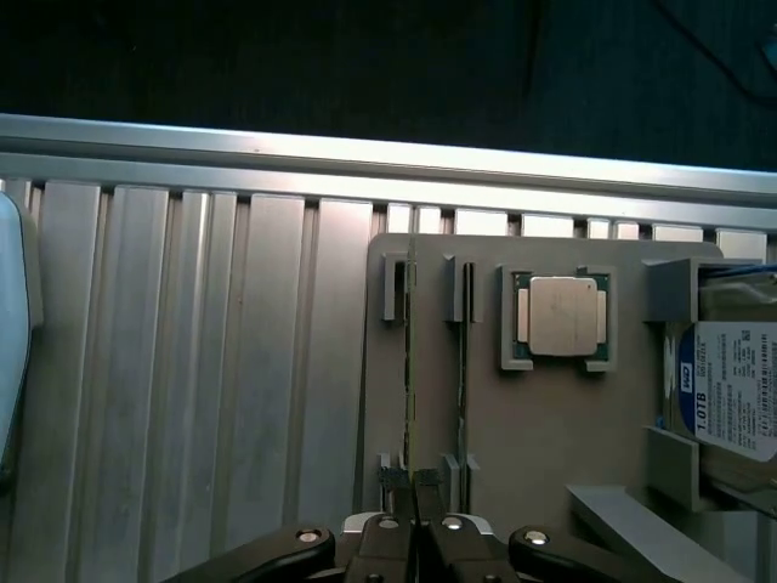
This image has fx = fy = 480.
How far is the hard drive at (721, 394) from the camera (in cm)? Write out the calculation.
Real size ≈ 10.2 cm
Opposite edges: (721, 272), (721, 490)
Size in the image = 490 - 272 = 218 px
Depth = focal length · real size / size in the image = 480 · 10.2 / 218 = 22.5 cm
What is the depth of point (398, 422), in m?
0.264
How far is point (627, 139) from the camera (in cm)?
117.5
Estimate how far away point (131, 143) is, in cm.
27.7
